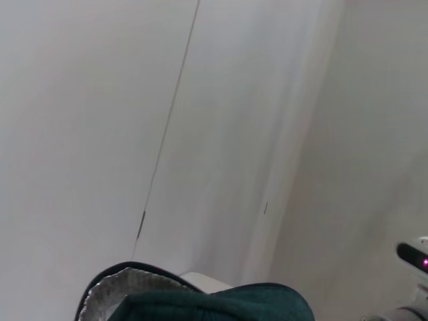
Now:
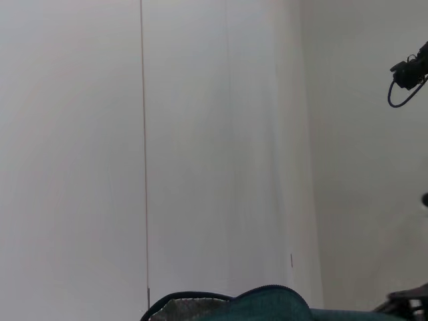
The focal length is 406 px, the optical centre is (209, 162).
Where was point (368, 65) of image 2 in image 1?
[405, 40]
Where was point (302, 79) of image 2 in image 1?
[335, 31]
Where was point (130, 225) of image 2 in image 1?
[145, 150]
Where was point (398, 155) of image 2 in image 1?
[397, 139]
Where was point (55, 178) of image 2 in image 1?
[90, 84]
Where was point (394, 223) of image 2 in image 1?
[367, 200]
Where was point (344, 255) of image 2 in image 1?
[309, 215]
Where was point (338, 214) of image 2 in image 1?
[319, 176]
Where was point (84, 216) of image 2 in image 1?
[107, 131]
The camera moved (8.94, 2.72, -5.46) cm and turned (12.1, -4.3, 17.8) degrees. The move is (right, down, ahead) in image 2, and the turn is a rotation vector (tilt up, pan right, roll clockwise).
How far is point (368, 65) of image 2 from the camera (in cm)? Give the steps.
Same point in image 1: (405, 40)
Lens distortion: small
Corrected for the turn = (405, 40) rotated by (-12.1, 4.3, -17.8) degrees = (398, 68)
Disparity in x = 398 - 368 = 30 px
Pixels from centre = 398 - 209 = 189 px
Depth = (focal length × move right - pixels from centre × move ahead) / disparity = (406 × 8.94 - 189 × (-5.46)) / 30 = (3629.64 - (-1031.94)) / 30 = 4661.58 / 30 = 155.4 cm
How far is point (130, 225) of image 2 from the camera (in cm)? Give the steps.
Same point in image 1: (145, 150)
Lens distortion: small
Corrected for the turn = (145, 150) rotated by (-12.1, 4.3, -17.8) degrees = (187, 251)
Disparity in x = 187 - 130 = 57 px
Pixels from centre = 187 - 209 = -22 px
Depth = (focal length × move right - pixels from centre × move ahead) / disparity = (406 × 8.94 - (-22) × (-5.46)) / 57 = (3629.64 - 120.12) / 57 = 3509.52 / 57 = 61.6 cm
